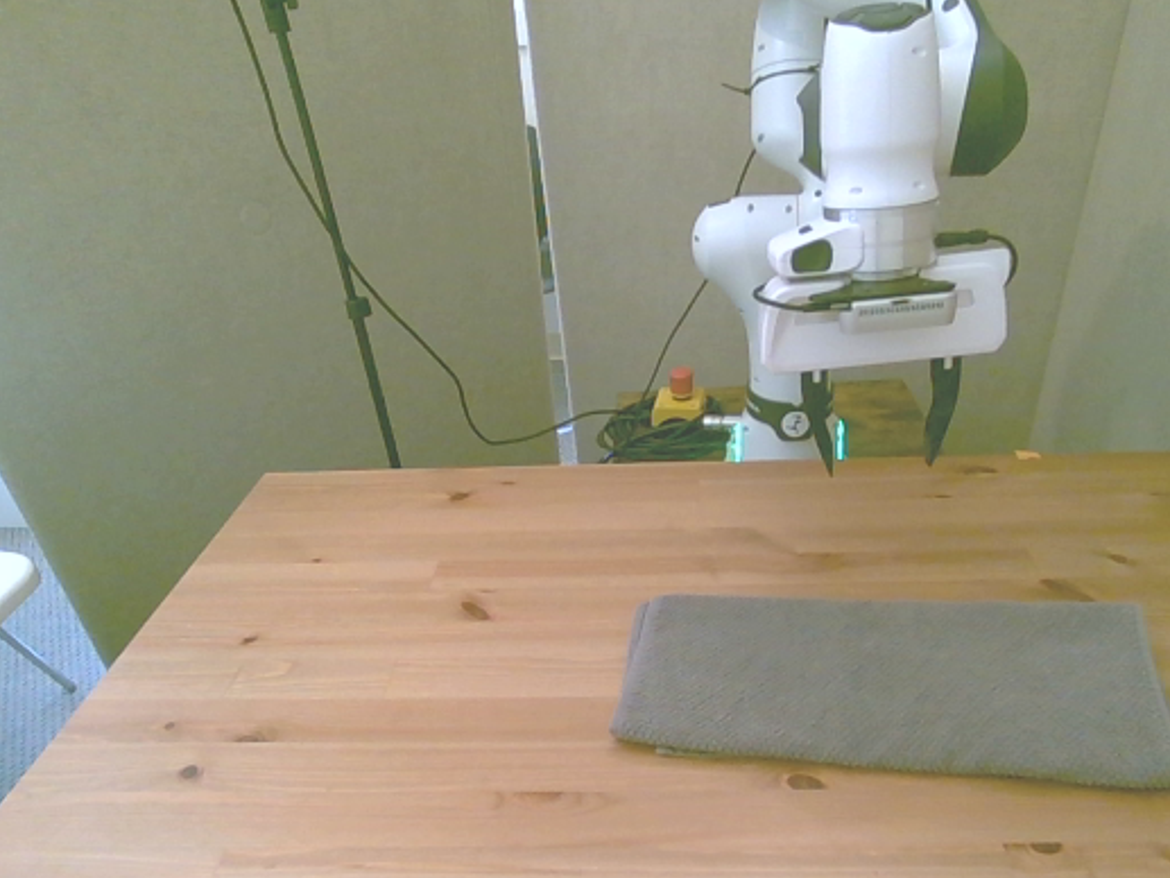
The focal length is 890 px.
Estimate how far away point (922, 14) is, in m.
0.61
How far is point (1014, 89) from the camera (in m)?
0.69
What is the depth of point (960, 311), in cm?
70.5
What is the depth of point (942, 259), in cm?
70.0
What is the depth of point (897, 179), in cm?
63.8
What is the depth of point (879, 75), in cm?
60.7
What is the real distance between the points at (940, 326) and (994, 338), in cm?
4.6
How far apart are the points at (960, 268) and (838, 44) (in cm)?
18.7
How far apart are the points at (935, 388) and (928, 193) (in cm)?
16.0
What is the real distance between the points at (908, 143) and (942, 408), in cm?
21.9
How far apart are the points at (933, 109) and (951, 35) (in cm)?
16.4
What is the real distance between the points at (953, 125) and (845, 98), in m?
0.12
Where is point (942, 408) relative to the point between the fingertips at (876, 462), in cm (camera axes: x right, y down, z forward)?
4.7, -4.3, -3.5
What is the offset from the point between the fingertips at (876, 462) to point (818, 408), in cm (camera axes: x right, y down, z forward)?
-5.8, -4.3, -3.5
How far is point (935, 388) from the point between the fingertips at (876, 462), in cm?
8.2
